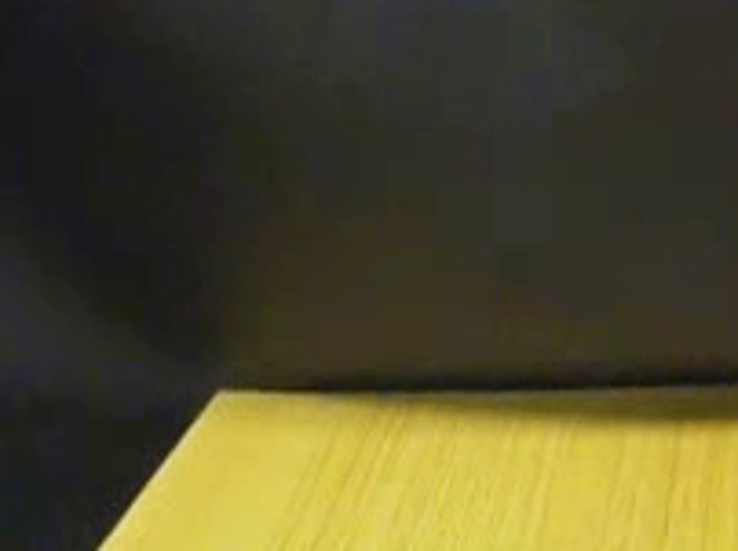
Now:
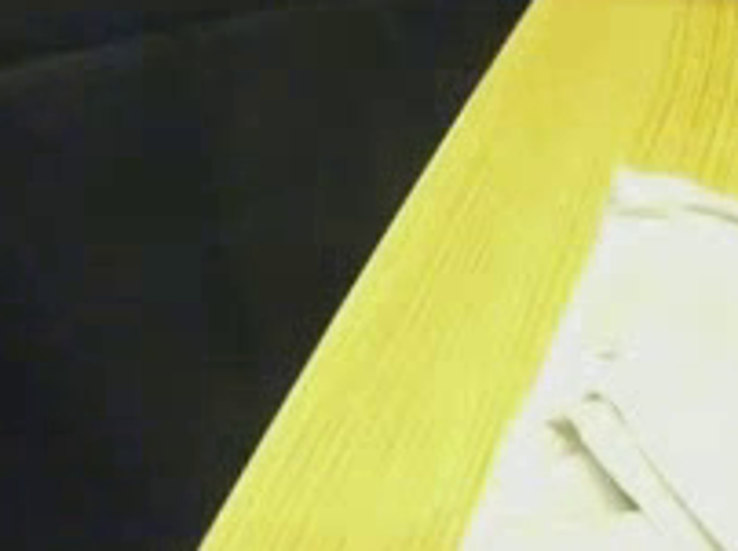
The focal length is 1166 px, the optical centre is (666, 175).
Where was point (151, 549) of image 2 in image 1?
out of view
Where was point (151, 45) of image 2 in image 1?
out of view
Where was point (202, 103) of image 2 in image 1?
out of view
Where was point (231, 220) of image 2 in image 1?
out of view
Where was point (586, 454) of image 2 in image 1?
out of view
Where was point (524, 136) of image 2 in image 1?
out of view
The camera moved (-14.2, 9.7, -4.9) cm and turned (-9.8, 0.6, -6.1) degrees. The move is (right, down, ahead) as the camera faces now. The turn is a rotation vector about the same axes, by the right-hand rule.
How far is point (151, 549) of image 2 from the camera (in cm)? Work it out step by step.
Same point in image 1: out of view, so can't triangulate
Estimated depth ≈ 52.3 cm
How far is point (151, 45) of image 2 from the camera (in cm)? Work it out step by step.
Same point in image 1: out of view, so can't triangulate
Estimated depth ≈ 41.6 cm
